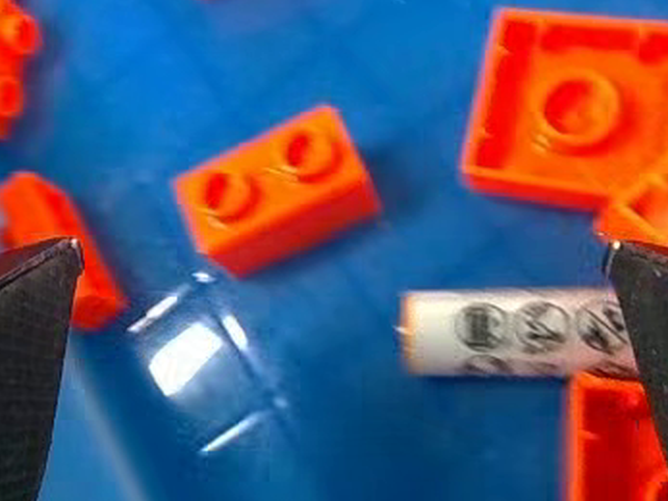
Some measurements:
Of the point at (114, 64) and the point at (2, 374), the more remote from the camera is the point at (114, 64).
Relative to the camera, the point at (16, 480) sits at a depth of 0.07 metres.
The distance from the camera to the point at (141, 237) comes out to 0.15 metres.
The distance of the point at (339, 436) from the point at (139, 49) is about 0.09 metres.
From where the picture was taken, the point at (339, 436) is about 0.13 metres away.
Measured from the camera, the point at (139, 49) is 0.17 metres away.
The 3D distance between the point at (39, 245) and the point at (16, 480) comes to 0.03 metres.
